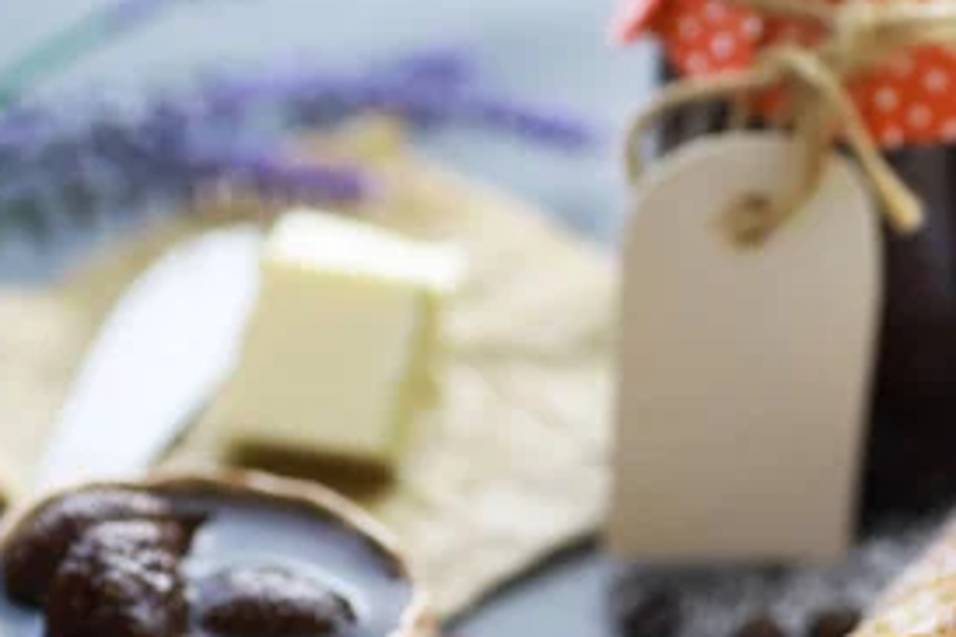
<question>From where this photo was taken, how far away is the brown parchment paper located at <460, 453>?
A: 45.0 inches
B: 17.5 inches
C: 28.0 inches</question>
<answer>C</answer>
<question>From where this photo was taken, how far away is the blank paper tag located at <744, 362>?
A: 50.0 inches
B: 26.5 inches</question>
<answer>B</answer>
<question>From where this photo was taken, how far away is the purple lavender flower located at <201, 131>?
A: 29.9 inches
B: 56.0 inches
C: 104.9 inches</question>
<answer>A</answer>
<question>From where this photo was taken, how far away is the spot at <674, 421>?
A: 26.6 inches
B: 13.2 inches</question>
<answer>A</answer>
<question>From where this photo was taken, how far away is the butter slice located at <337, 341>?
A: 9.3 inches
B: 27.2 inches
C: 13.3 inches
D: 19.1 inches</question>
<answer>B</answer>
